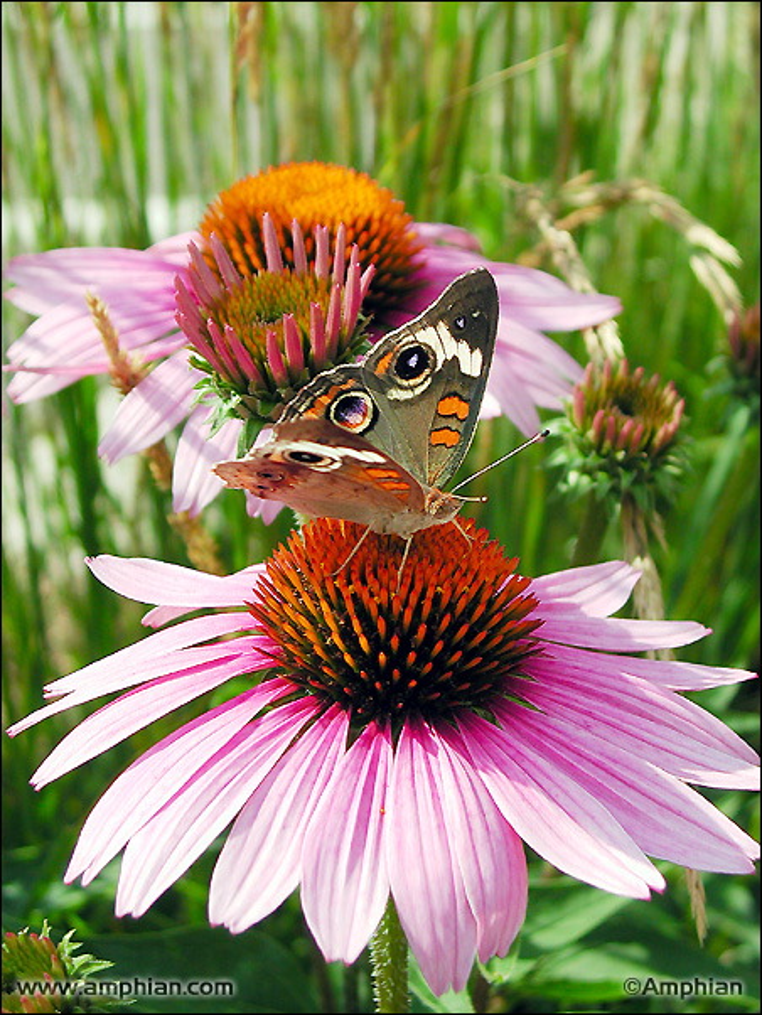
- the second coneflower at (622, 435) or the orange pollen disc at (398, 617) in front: the orange pollen disc
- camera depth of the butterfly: 23 cm
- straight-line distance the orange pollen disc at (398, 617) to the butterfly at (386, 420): 3 cm
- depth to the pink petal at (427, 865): 19 cm
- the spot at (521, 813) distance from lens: 20 cm
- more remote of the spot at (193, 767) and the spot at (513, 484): the spot at (513, 484)
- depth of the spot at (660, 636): 24 cm
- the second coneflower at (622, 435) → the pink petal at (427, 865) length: 10 cm
